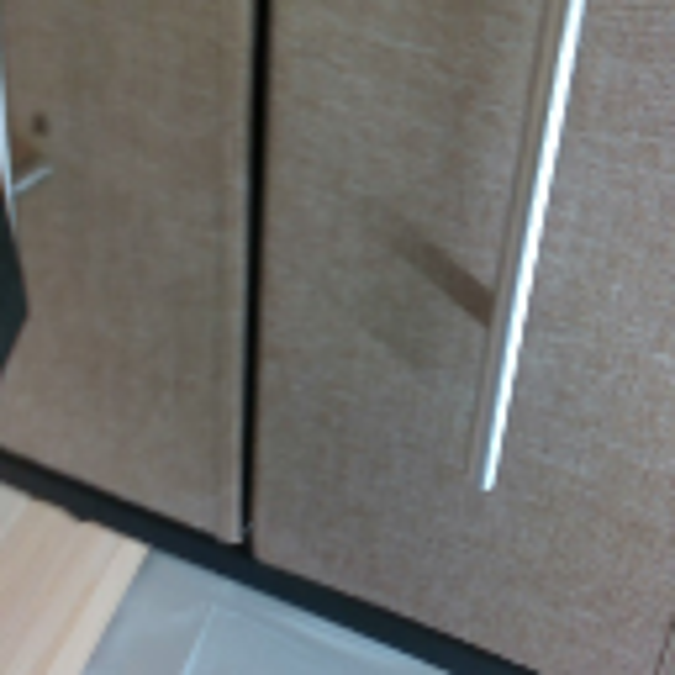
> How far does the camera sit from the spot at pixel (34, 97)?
~28.9 centimetres
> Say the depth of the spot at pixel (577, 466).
~27.2 centimetres
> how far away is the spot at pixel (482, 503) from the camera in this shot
~29.0 centimetres
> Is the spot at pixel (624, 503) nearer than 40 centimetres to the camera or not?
Yes
